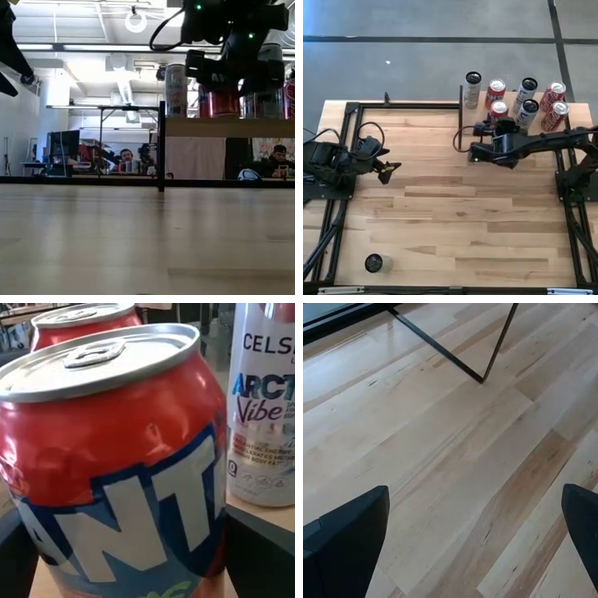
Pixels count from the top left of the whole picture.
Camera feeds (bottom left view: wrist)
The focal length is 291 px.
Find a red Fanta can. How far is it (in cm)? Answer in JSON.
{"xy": [115, 455], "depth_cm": 5.9}
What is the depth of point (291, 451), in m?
0.154
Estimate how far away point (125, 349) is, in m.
0.077
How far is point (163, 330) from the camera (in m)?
0.083
